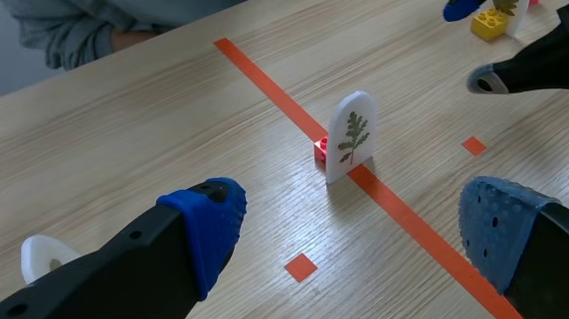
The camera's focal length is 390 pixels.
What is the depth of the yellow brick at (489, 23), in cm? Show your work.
Actual size ≈ 3.6 cm
Edges: (484, 12), (496, 37)
Size in the image = sqrt((496 - 484)^2 + (37 - 12)^2) = 28 px
Depth = focal length * actual size / size in the image = 390 * 3.6 / 28 = 50.1 cm
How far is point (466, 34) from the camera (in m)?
0.519
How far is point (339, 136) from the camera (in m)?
0.330
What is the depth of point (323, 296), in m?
0.308
